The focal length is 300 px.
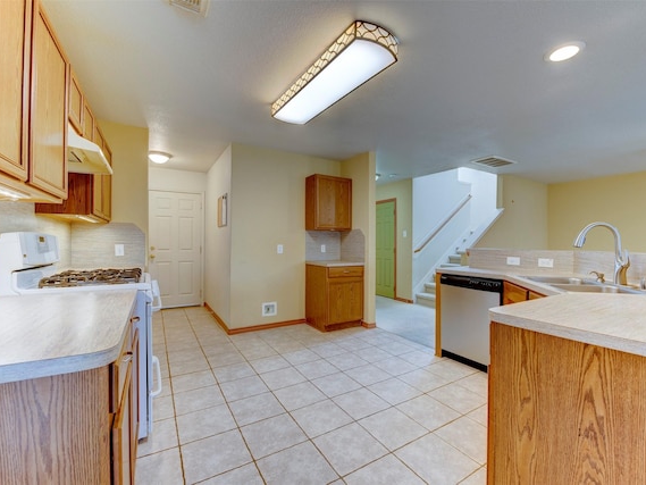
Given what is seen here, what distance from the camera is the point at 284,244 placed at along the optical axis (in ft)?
13.7

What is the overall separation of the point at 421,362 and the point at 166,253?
4.24 metres

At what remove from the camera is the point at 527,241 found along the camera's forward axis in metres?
6.13

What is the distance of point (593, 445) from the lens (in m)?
0.85

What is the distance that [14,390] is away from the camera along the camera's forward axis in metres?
0.78

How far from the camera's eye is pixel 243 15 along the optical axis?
1648mm

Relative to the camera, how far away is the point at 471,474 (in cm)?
154

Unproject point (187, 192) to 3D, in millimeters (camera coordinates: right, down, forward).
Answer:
(-2286, -848, 5263)

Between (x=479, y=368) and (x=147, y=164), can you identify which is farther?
(x=147, y=164)

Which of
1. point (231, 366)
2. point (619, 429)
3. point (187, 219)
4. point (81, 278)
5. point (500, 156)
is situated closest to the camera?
point (619, 429)

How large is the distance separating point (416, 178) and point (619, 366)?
207 inches

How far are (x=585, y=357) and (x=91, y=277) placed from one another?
2.55 meters

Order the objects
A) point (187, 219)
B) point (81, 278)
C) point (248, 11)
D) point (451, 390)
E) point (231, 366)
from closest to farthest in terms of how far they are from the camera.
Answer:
1. point (248, 11)
2. point (81, 278)
3. point (451, 390)
4. point (231, 366)
5. point (187, 219)

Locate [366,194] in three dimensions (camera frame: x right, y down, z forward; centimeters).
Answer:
(59, -64, 410)

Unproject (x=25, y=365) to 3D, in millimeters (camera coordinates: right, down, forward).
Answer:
(-698, 288, 741)

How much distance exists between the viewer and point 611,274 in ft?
7.34

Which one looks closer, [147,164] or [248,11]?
[248,11]

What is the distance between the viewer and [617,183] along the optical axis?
537 centimetres

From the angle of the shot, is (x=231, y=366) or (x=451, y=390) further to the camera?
(x=231, y=366)

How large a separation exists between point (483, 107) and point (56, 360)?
323cm

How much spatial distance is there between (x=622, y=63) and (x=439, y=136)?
1.61 m

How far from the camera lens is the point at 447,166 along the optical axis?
15.7 feet

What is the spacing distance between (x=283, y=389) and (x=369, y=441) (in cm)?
86
